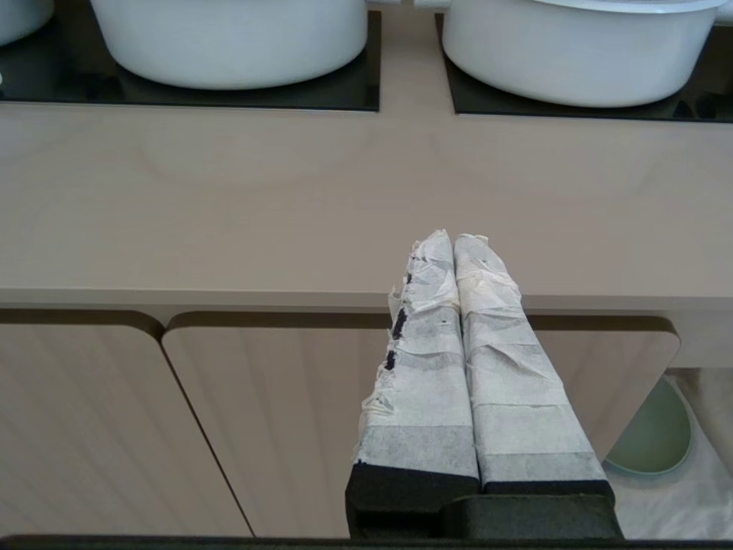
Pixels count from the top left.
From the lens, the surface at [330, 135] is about 510 millimeters away.
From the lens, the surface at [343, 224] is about 410 millimeters away.
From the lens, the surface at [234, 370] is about 405 millimeters away.
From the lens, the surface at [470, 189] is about 445 millimeters away.
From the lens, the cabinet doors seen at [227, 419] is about 461 millimeters away.
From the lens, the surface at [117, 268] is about 375 millimeters away.
